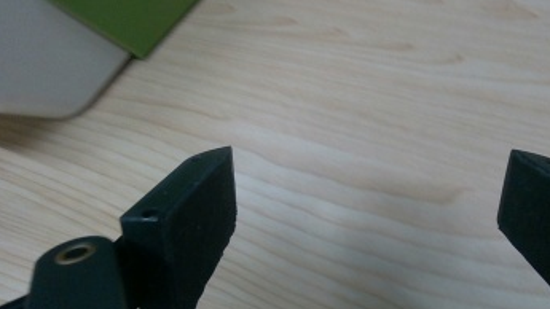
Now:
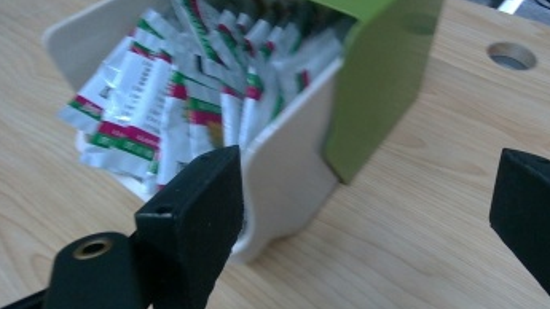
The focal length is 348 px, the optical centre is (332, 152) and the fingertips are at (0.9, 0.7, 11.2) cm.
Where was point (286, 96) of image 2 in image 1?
out of view
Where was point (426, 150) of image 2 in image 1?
[236, 14]
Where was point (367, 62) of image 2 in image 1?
out of view
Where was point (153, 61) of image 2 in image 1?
out of view
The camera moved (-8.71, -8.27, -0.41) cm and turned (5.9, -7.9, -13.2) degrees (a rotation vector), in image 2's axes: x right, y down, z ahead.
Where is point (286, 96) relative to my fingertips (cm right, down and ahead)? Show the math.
Match in image 1: out of view, so can't triangulate
Depth ≈ 18.1 cm
Right of the camera = (x − centre x) × depth ÷ focal length = (286 − 332) × 18.1 ÷ 348 = -2.4 cm
Down from the camera = (y − centre y) × depth ÷ focal length = (96 − 152) × 18.1 ÷ 348 = -2.9 cm
Offset = (right, down, depth) − fingertips = (-2.4, -2.9, 18.1) − (0.9, 0.7, 11.2) = (-3.3, -3.6, 6.9) cm
If I closed now, would that point be between the fingertips? no
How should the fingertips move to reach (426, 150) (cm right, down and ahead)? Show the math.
Match in image 1: (236, 14)
Lens distortion: small
Corrected for the turn = (236, 14) rotated by (-5.9, 7.9, 13.2) degrees = (316, 45)
Parallax in x = 316 − 426 = -110 px
Pixels from centre = 316 − 332 = -16 px
Depth = (focal length × move right − pixels from centre × move ahead) ÷ parallax = (348 × (-8.71) − (-16) × (-0.41)) ÷ (-110) = (-3031.08 − 6.56) ÷ (-110) = -3037.64 ÷ (-110) = 27.6 cm
Right of the camera = (x − centre x) × depth ÷ focal length = (426 − 332) × 27.6 ÷ 348 = 7.5 cm
Down from the camera = (y − centre y) × depth ÷ focal length = (150 − 152) × 27.6 ÷ 348 = -0.2 cm
Offset = (right, down, depth) − fingertips = (7.5, -0.2, 27.6) − (0.9, 0.7, 11.2) = (6.6, -0.9, 16.4) cm
If I closed now, would that point be between the fingertips? no
